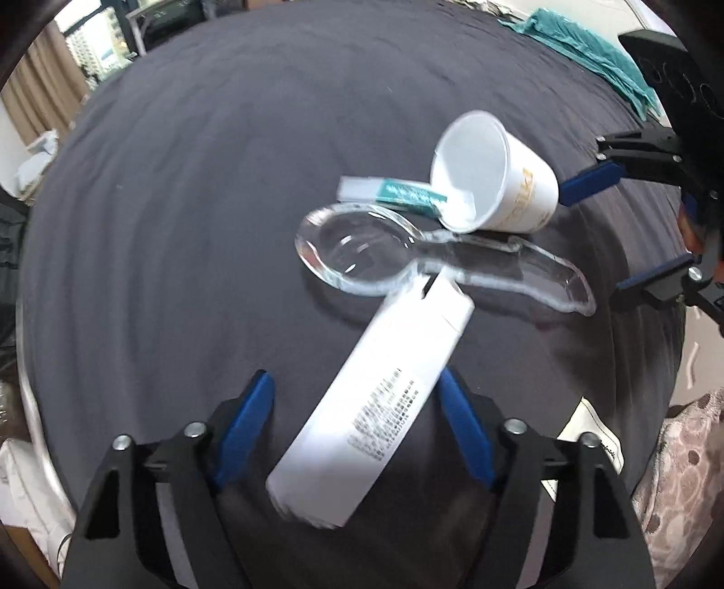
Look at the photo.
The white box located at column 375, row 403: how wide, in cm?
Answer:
3.7 centimetres
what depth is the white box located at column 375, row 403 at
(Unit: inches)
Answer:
4.0 inches
